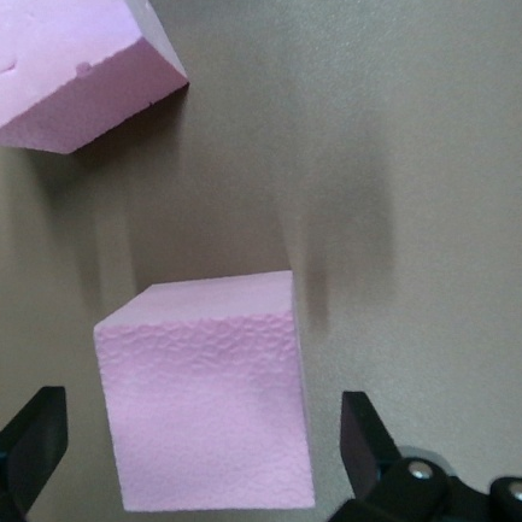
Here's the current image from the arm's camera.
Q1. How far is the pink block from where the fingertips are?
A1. 0.033 m

